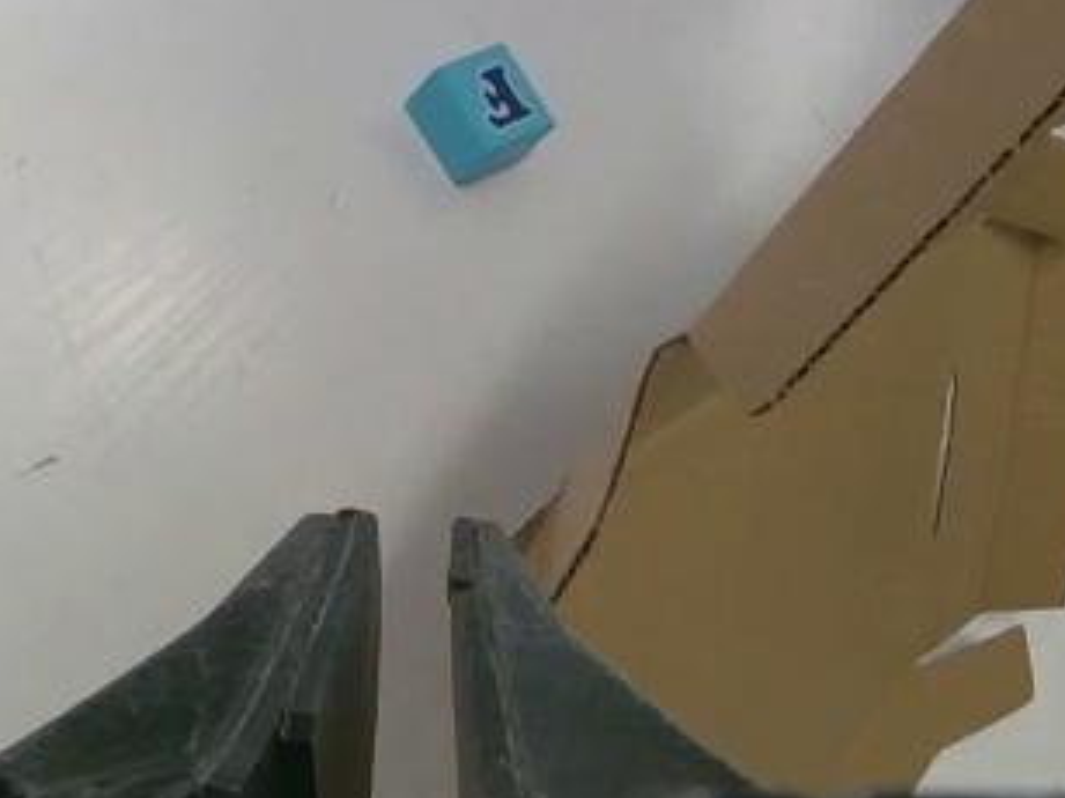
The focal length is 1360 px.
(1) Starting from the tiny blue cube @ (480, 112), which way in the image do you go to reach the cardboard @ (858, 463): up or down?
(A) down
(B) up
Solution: A
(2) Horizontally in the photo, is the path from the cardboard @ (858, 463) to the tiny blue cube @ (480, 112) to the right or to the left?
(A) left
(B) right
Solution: A
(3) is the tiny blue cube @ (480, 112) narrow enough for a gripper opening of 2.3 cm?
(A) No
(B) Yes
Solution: A
